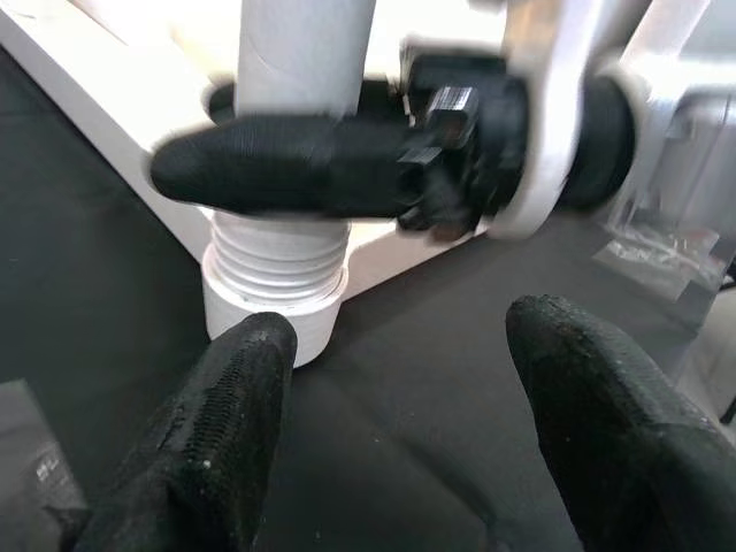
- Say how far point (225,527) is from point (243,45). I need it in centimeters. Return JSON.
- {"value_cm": 11.1}
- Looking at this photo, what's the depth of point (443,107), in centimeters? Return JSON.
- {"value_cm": 11.3}
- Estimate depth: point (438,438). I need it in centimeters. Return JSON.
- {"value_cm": 19.7}
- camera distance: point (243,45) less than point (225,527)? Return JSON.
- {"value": false}
